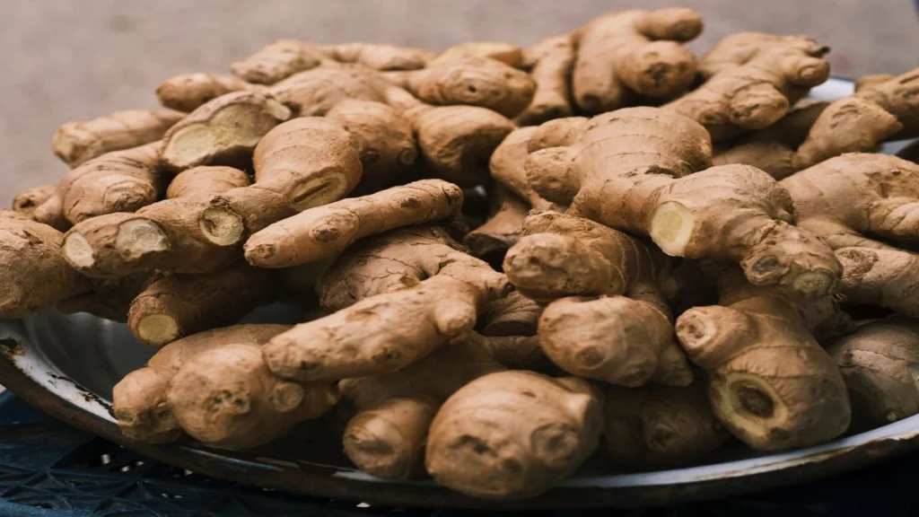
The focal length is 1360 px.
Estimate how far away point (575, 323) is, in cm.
48.1
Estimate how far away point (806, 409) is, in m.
0.482
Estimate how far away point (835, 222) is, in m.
0.580
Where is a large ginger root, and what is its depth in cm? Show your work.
Pixel: (681, 196)
Opposite edges: (551, 121), (838, 267)
Span in the image = √((838 − 551)² + (267 − 121)²) = 322 px
Physical span ≈ 12.5 cm
Depth = focal length × physical span ÷ span in the image = 1360 × 12.5 ÷ 322 = 52.8 cm
